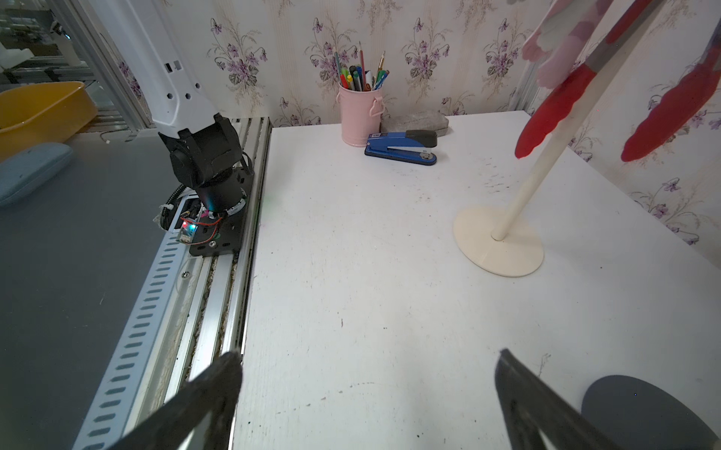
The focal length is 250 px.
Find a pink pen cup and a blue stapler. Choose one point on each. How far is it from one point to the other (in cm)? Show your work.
Pink pen cup: at (361, 105), depth ≈ 51.6 cm
Blue stapler: at (391, 146), depth ≈ 54.1 cm
Difference across the image ≈ 9.5 cm
Depth difference = 54.1 - 51.6 = 2.5 cm
Distance = sqrt(difference across the image^2 + depth difference^2) = sqrt(9.5^2 + 2.5^2) = 9.8 cm
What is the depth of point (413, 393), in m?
0.273
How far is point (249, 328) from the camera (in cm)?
31.3
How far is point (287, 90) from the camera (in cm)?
63.1
